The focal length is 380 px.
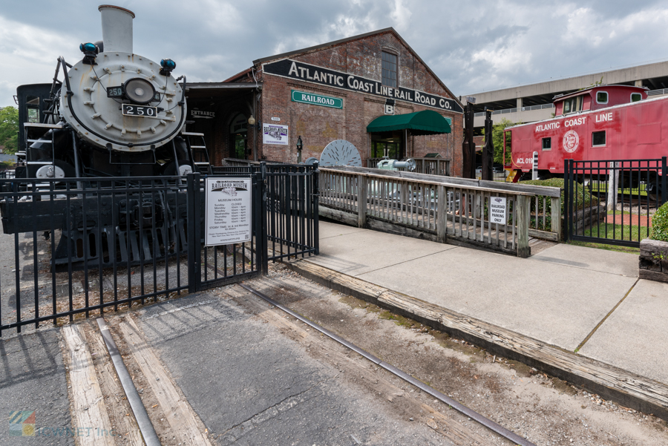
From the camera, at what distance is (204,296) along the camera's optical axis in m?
4.86

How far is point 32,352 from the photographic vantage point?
11.1 ft

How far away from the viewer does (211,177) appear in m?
4.83

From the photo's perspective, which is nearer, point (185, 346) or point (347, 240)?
point (185, 346)

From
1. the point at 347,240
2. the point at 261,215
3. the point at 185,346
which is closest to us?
the point at 185,346

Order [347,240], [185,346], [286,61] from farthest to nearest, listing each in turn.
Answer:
[286,61] → [347,240] → [185,346]

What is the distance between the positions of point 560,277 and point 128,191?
541 centimetres

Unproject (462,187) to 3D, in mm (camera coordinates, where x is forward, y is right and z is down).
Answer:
(6750, 2261, -629)

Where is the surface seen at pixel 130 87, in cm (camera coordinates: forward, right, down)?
(642, -342, -227)

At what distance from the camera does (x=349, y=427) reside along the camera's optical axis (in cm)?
243

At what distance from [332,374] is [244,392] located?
69 cm

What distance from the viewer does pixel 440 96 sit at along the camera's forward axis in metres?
23.7

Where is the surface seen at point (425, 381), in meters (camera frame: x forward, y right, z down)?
(2.93, 0.70, 1.21)

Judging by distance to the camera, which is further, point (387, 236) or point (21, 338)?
point (387, 236)

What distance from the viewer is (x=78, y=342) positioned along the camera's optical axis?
141 inches

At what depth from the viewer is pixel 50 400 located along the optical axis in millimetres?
2705

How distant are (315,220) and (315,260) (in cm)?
72

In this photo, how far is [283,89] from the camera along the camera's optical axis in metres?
15.9

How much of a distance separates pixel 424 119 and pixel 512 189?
11017 millimetres

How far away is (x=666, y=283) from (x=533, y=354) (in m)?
2.96

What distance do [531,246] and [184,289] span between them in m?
5.95

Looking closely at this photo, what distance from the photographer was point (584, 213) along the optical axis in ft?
25.1

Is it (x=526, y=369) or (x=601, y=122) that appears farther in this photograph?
(x=601, y=122)
